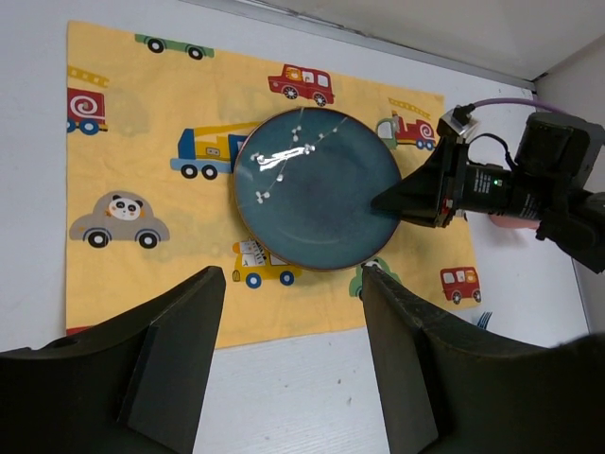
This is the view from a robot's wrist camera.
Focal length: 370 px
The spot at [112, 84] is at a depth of 40.4cm.
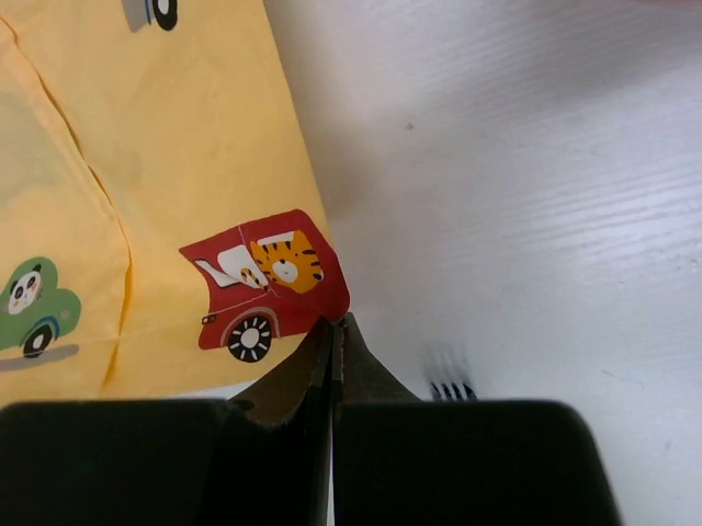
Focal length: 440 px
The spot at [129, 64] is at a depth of 17.1cm.
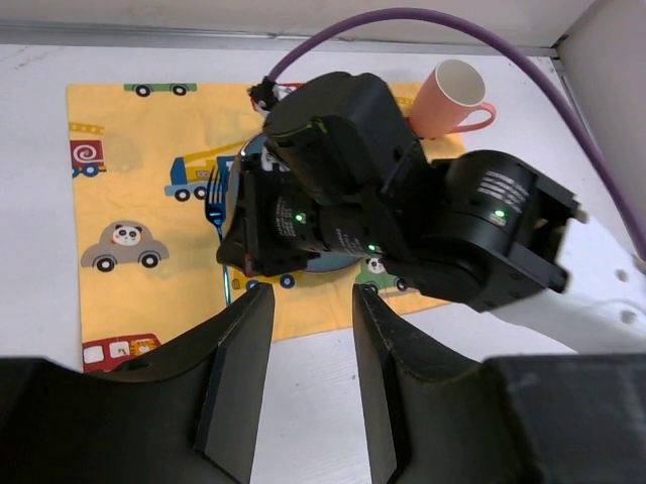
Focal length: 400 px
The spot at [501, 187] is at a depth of 21.1cm.
